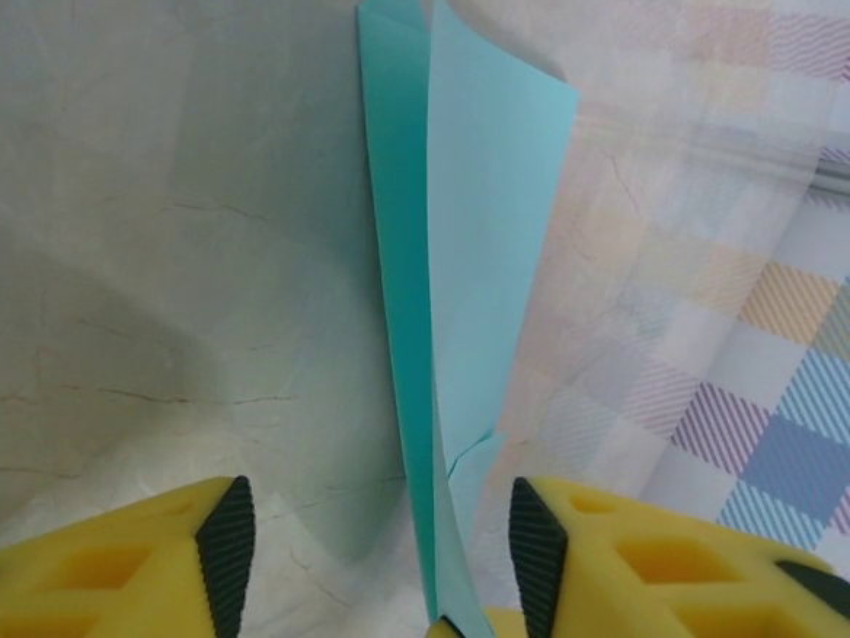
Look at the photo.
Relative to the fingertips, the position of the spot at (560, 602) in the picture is lower.
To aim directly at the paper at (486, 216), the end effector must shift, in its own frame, up.
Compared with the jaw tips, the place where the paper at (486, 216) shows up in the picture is higher.
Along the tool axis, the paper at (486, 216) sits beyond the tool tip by 3 inches.
